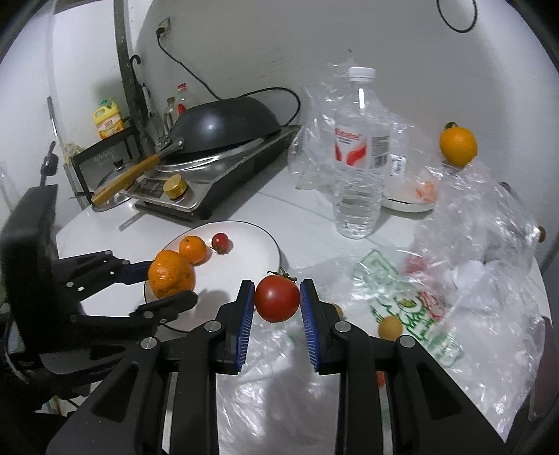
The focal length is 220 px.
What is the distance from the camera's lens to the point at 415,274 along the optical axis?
18.5 cm

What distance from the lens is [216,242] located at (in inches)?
11.17

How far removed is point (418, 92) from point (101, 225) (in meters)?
0.89

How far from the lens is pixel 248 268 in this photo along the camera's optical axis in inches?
10.57

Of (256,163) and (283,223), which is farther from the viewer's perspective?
(256,163)

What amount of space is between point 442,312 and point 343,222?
0.586 ft

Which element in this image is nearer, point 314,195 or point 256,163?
point 314,195

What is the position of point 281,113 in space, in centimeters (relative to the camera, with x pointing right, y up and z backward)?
(1.3, 35.1, -59.5)

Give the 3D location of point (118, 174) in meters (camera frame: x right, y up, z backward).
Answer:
(-0.541, 0.183, -0.574)

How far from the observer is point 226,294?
0.790ft

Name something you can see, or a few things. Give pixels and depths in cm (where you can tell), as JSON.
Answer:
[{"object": "yellow carton", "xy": [108, 118], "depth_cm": 70.3}, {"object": "black cable", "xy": [195, 75]}, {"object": "wall socket", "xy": [164, 26]}]

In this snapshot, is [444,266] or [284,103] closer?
[444,266]

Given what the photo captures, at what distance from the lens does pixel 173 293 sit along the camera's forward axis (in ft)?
0.55

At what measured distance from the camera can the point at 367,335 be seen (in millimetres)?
70

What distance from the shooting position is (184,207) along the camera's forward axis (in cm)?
30.7

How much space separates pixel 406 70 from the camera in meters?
0.34

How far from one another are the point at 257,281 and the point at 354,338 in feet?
0.61

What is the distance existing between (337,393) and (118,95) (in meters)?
1.35
